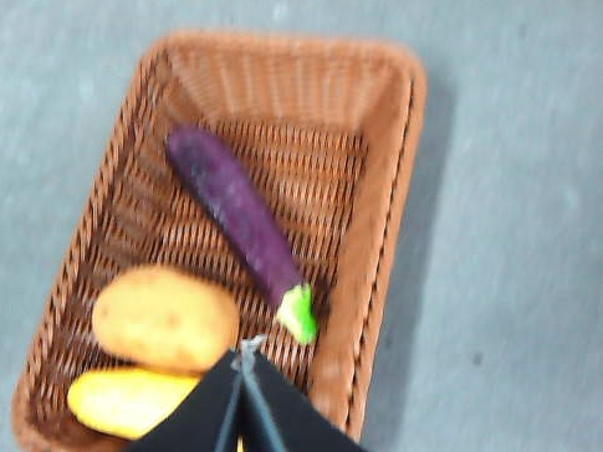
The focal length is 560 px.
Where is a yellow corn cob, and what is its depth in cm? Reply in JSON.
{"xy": [129, 400], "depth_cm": 31.2}
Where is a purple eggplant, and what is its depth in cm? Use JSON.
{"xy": [238, 214], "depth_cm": 35.1}
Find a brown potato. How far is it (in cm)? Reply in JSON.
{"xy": [165, 318], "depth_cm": 31.1}
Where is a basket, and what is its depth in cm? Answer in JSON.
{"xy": [388, 230], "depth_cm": 31.2}
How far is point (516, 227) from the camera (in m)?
0.363
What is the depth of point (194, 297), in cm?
31.6
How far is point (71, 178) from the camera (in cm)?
43.8
